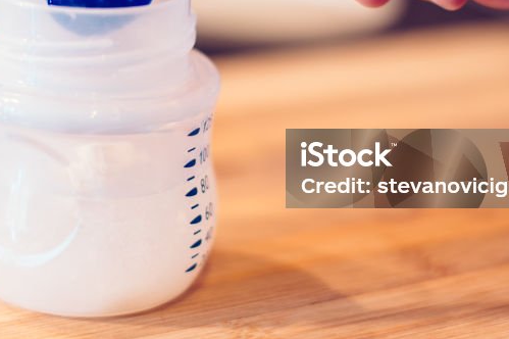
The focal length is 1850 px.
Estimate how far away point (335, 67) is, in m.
0.726
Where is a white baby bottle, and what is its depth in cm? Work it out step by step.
Pixel: (87, 152)
Edge pixels: (84, 8), (90, 316)
Size in pixels = √((90 − 84)² + (316 − 8)²) = 308 px
True size ≈ 8.7 cm
Depth = focal length × true size ÷ size in pixels = 1850 × 8.7 ÷ 308 = 52.3 cm
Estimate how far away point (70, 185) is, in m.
0.520
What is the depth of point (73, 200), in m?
0.520
